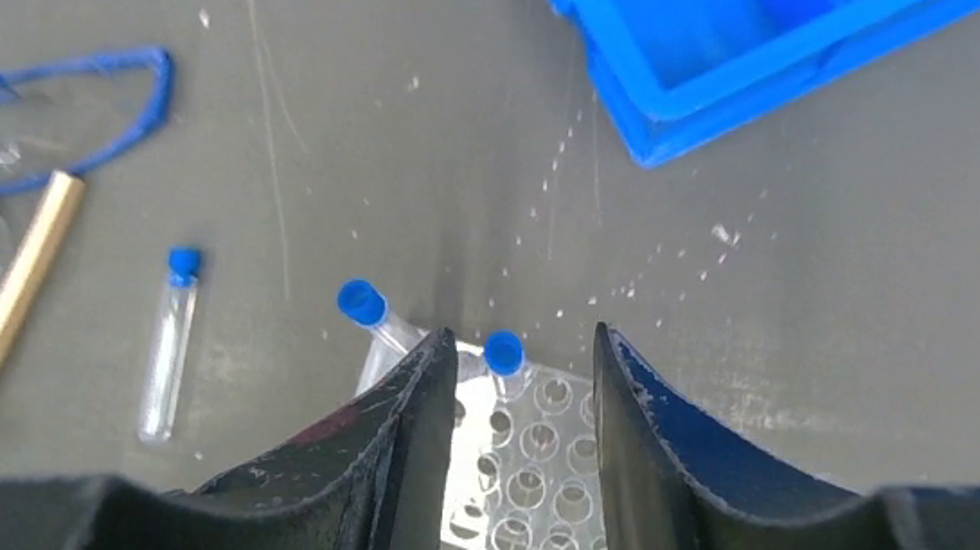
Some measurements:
**Question:** Is the end effector's horizontal position to the left of the thin wooden stick at column 22, row 283? Reply YES or NO.
**Answer:** NO

**Question:** If the gripper moves 0.2 m straight forward, do its fingertips overshoot the position level with the thin wooden stick at column 22, row 283? Reply YES or NO.
**Answer:** YES

